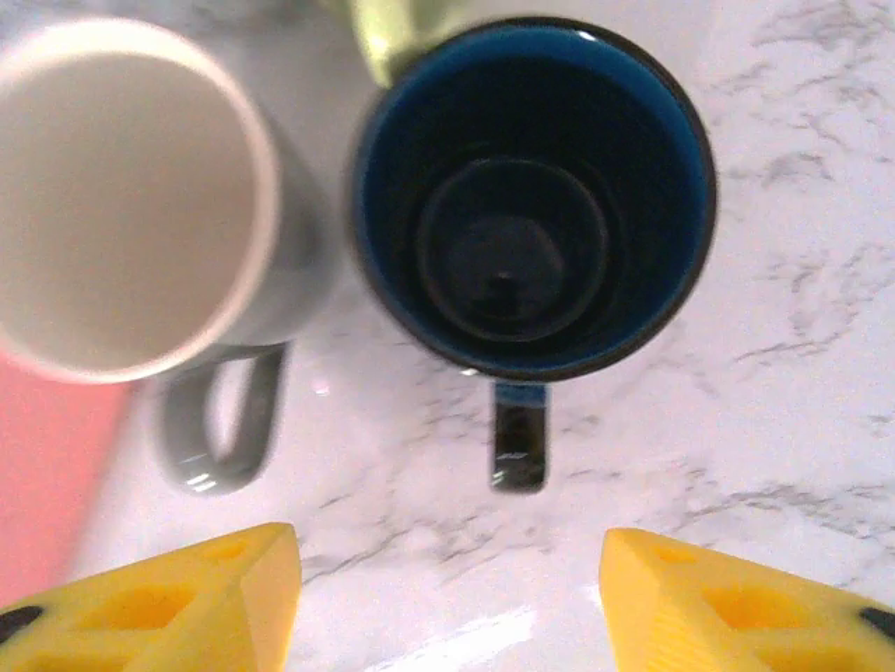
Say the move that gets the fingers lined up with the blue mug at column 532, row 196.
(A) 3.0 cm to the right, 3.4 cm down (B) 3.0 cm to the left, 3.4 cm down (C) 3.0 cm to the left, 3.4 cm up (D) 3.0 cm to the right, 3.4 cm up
(D) 3.0 cm to the right, 3.4 cm up
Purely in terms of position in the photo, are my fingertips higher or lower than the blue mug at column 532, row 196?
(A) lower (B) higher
(A) lower
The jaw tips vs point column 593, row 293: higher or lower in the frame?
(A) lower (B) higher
(A) lower
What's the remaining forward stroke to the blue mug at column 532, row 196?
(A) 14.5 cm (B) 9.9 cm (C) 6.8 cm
(A) 14.5 cm
